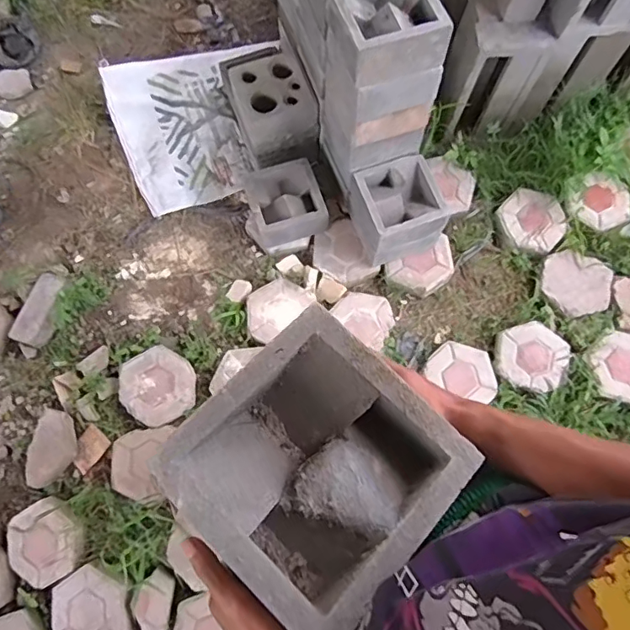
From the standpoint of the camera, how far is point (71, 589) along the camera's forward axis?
50.38 inches

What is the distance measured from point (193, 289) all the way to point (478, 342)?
836 millimetres

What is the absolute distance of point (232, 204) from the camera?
1.613 meters

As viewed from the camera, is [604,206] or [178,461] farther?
[604,206]

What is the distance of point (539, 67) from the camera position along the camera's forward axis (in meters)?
1.380

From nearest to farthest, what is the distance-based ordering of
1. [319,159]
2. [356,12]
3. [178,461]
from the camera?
[178,461] → [356,12] → [319,159]

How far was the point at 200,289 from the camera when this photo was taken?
4.972ft

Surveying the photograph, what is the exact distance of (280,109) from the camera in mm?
1423

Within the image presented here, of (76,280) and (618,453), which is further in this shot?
(76,280)

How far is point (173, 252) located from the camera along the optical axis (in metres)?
1.558

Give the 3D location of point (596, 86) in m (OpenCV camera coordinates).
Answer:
(0.782, -0.635, 1.450)

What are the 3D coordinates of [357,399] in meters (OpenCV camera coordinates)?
(0.037, 0.074, 0.454)

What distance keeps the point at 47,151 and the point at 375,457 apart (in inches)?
63.28

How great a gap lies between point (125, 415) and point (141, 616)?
48.3 cm

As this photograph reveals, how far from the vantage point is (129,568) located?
1.243 metres

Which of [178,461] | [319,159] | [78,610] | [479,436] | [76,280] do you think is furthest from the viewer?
[319,159]

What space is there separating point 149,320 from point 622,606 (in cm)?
137.8

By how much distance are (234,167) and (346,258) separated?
0.472m

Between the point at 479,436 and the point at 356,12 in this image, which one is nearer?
the point at 479,436

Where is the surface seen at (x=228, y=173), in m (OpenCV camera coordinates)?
(-0.269, -0.442, 1.628)

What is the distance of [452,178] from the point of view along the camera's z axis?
158.0cm

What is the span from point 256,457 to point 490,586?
220 mm

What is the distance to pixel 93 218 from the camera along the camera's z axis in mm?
1571
